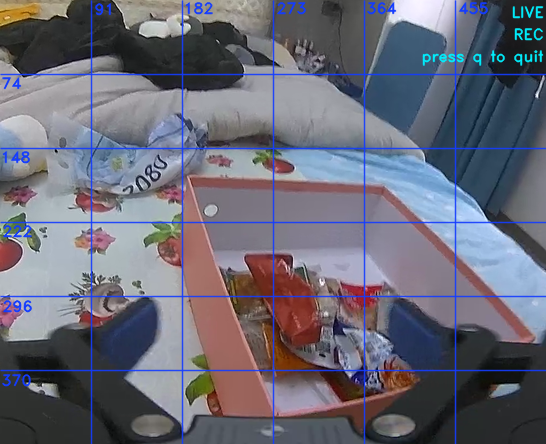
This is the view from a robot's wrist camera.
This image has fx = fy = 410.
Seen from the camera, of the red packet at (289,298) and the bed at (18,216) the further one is the bed.
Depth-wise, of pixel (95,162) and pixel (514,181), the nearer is pixel (95,162).
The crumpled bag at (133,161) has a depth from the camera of 64 centimetres.
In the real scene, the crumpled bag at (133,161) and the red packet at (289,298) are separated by 37 centimetres, point to point.
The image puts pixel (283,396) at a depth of 39 centimetres.
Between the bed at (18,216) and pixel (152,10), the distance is 161 centimetres.
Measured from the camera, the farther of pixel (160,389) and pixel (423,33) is pixel (423,33).
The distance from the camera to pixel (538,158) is 202 centimetres.
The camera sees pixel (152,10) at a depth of 175 centimetres.
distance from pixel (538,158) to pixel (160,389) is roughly 241 centimetres
